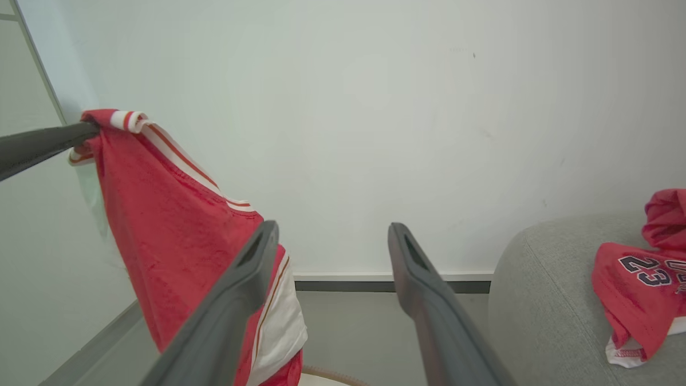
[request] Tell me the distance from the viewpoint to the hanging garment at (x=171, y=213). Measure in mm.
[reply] About 202 mm.
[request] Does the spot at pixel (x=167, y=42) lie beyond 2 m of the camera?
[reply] nope
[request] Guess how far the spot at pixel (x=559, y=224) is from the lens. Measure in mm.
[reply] I'd estimate 418 mm.
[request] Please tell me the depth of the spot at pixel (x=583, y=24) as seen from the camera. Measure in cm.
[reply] 51 cm.
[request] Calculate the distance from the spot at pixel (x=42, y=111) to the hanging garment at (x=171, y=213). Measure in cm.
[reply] That's roughly 85 cm.
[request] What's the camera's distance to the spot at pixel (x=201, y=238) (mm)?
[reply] Its depth is about 204 mm.
